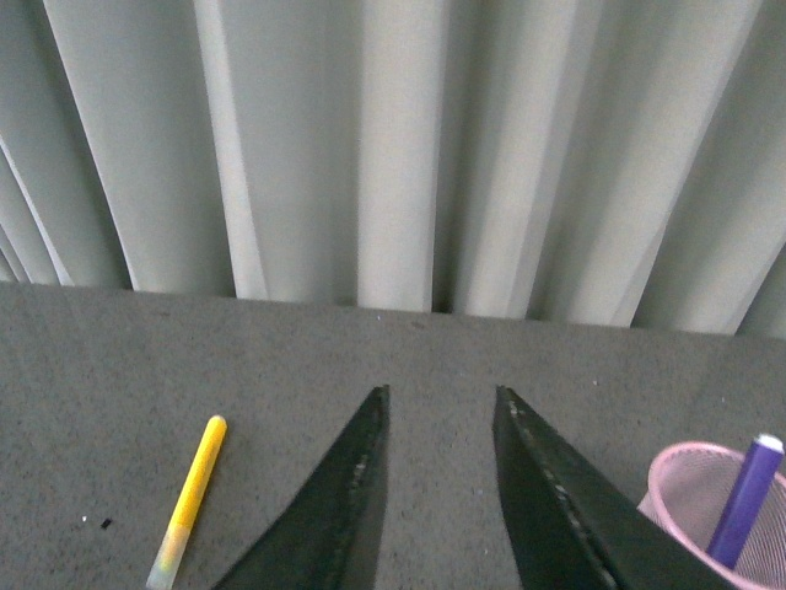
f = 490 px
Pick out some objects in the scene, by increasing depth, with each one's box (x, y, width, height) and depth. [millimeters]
purple marker: [707, 434, 77, 135]; 267 mm
pink mesh cup: [639, 441, 147, 149]; 303 mm
yellow marker: [146, 415, 81, 175]; 313 mm

